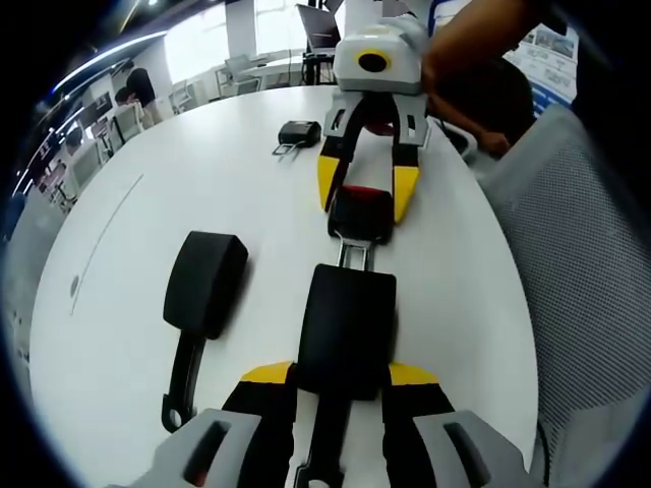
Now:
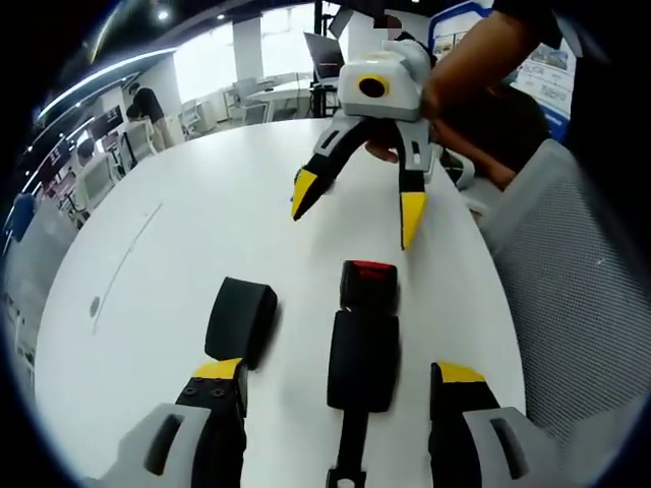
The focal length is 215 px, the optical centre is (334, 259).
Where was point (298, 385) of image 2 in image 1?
[267, 358]
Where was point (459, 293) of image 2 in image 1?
[462, 252]
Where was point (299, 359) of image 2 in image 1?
[269, 325]
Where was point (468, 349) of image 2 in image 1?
[475, 318]
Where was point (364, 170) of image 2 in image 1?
hidden
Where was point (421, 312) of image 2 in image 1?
[419, 271]
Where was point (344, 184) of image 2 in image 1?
hidden
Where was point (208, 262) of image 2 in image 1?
[180, 222]
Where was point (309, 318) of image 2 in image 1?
[284, 276]
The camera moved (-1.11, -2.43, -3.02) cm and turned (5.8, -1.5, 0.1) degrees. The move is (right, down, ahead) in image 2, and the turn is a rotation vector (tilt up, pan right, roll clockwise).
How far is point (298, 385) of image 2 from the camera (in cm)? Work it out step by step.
Same point in image 1: (267, 358)
Lens distortion: too large to triangulate
Depth ≈ 14.9 cm
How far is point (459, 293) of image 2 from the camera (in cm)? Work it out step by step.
Same point in image 1: (462, 252)
Lens distortion: too large to triangulate
Depth ≈ 19.4 cm
